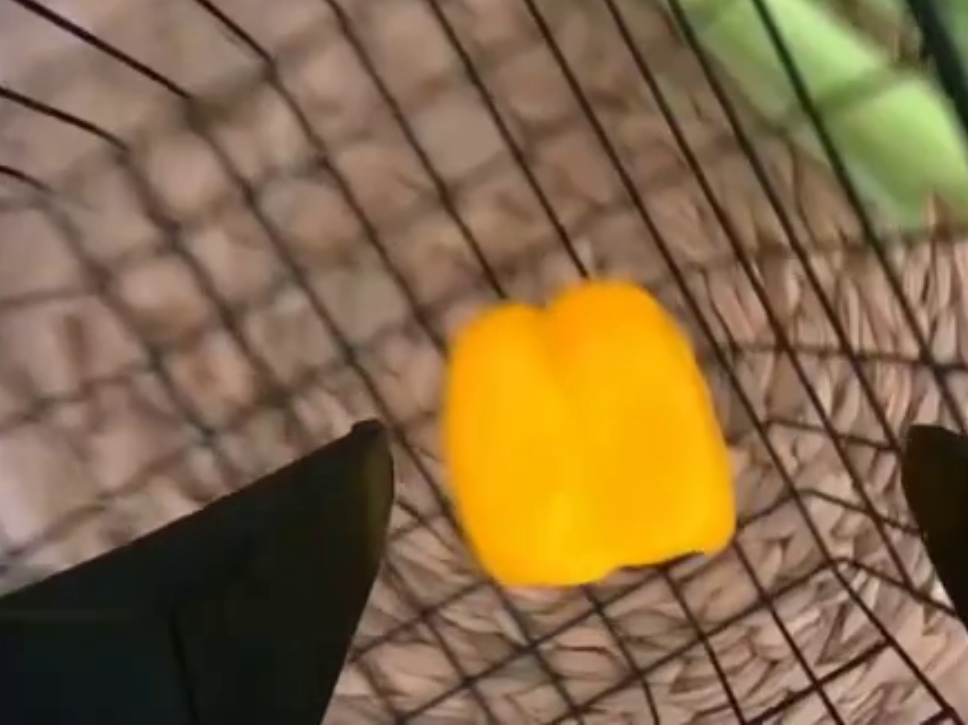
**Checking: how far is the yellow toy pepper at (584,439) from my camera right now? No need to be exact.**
From the lens, the yellow toy pepper at (584,439) is about 15 cm away.

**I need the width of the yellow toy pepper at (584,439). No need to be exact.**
To fit around the yellow toy pepper at (584,439), the fingers should spread 6 cm.

